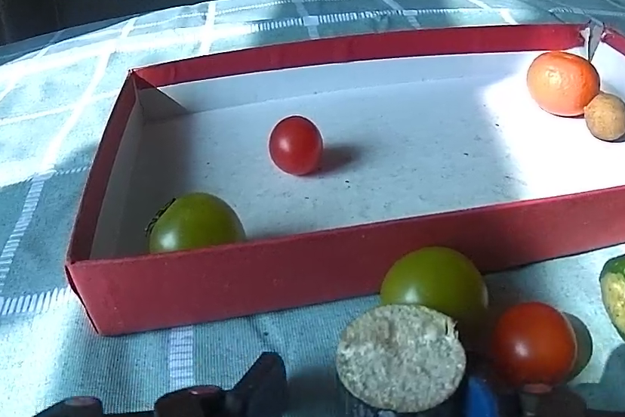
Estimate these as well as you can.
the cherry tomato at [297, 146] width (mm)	25
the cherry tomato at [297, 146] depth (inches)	10
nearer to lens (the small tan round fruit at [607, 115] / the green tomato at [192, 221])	green tomato
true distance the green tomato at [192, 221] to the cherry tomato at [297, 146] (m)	0.08
